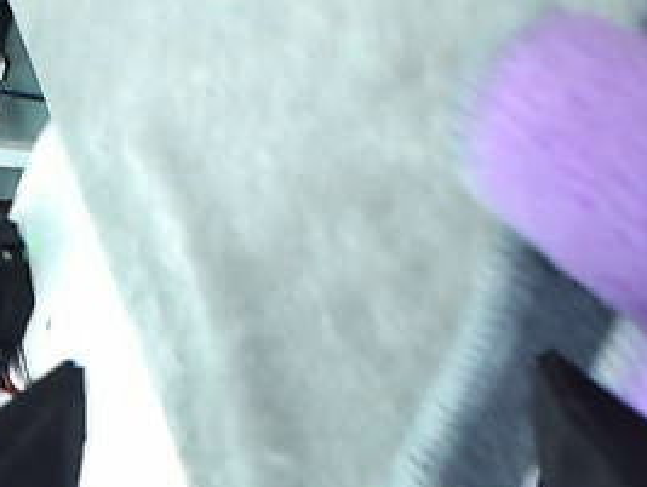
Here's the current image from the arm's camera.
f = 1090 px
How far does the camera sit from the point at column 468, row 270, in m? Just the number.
0.203
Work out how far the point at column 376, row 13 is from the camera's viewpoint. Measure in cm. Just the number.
23.4
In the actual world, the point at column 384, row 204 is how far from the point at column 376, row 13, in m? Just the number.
0.042
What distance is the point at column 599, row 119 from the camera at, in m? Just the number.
0.113
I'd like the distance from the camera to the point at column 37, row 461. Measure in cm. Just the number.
10.7
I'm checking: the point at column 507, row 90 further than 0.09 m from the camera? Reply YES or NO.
YES.
